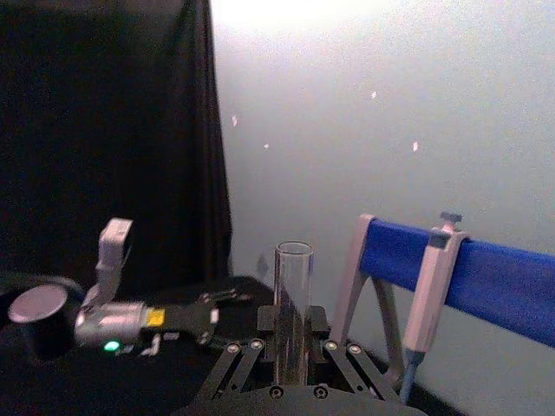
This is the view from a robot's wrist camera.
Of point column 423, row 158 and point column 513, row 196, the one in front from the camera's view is point column 513, row 196.
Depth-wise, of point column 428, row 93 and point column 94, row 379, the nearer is point column 428, row 93.
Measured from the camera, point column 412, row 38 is 46.4 cm away.
